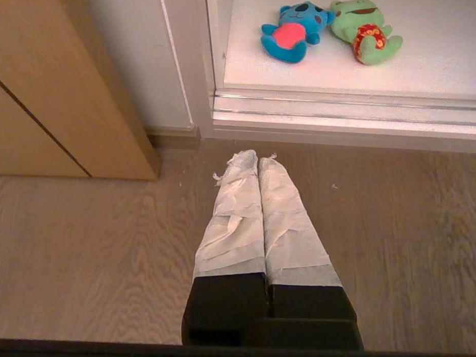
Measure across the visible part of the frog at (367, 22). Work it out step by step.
True size ~ 10.1 cm
Endpoints: (348, 42), (380, 11)
Size in the image = sqrt((380 - 348)**2 + (42 - 11)**2) = 45 px
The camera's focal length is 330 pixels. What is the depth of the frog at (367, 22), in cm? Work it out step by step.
Distance = focal length * true size / size in the image = 330 * 10.1 / 45 = 74.1 cm
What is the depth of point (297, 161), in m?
0.768
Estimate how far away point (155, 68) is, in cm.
57.7
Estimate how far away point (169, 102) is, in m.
0.663
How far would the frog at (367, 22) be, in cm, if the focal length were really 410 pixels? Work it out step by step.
Distance = focal length * true size / size in the image = 410 * 10.1 / 45 = 92.0 cm
